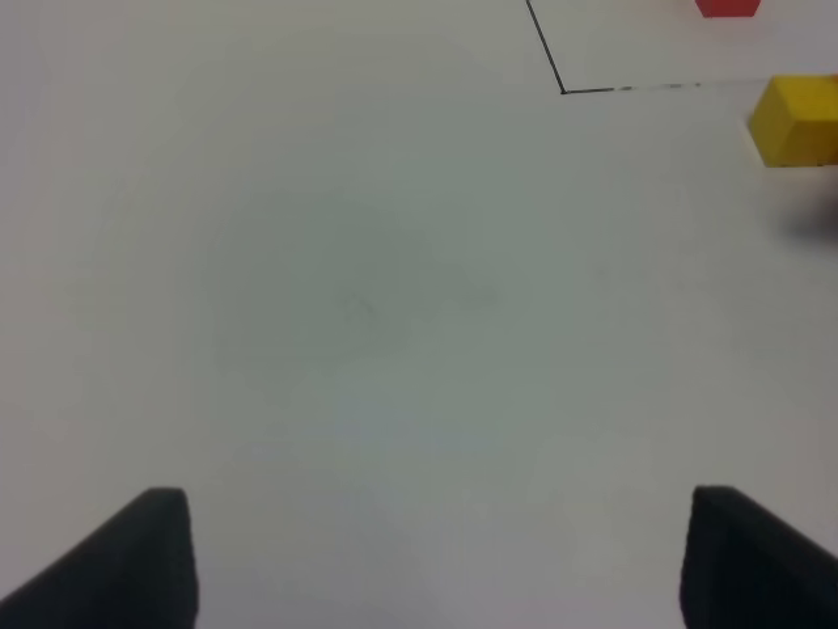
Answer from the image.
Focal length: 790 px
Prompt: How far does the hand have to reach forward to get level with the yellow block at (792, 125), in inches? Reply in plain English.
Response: Measured along the approach axis, the fingertips are short of the yellow block at (792, 125) by 14.5 inches.

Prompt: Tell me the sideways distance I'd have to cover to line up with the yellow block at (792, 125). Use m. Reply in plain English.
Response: In the left-right direction, the yellow block at (792, 125) is displaced from the claw by 0.211 metres to the right.

